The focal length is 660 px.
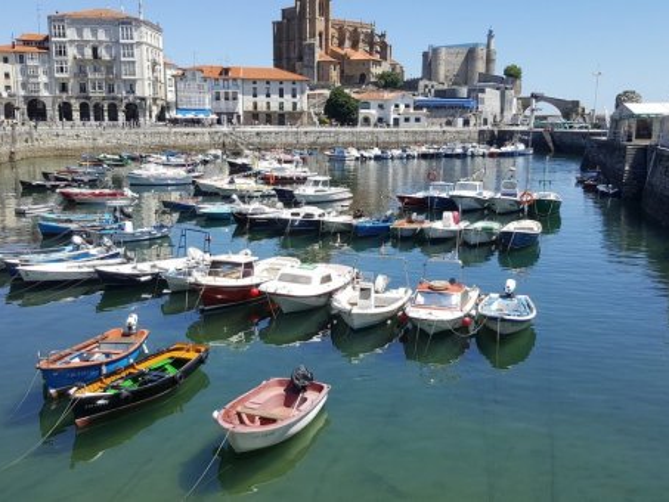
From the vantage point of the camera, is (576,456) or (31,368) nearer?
(576,456)

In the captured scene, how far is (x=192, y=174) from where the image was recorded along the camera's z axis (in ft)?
222

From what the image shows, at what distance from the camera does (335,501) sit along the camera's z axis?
13279 mm

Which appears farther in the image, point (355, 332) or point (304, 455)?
point (355, 332)

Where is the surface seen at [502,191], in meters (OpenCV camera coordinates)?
(12.45, -4.42, 48.62)

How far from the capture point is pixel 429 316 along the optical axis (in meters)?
21.4

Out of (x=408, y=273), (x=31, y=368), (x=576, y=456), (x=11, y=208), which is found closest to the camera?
(x=576, y=456)

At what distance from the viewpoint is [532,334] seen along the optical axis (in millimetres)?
22634

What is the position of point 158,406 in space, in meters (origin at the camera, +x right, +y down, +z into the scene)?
(-4.57, 4.06, 17.41)

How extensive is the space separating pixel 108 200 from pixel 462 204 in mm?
26477

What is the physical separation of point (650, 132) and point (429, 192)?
25649 mm

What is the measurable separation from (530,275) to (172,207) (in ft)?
92.8

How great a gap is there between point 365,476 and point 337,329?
9.40 meters

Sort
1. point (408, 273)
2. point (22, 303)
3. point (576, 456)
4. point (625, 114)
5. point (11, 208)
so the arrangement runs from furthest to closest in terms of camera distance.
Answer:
1. point (625, 114)
2. point (11, 208)
3. point (408, 273)
4. point (22, 303)
5. point (576, 456)

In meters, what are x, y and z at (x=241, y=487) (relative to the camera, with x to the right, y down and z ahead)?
(-1.94, 4.94, 13.89)

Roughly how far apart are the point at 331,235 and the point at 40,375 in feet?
75.5

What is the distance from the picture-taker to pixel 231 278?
2572 cm

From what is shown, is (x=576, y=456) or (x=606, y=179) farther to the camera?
(x=606, y=179)

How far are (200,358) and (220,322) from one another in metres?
5.70

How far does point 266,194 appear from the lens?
186ft

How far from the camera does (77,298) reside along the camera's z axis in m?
27.1

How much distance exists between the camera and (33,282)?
2838 centimetres

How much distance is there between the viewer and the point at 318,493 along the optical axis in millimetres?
13604
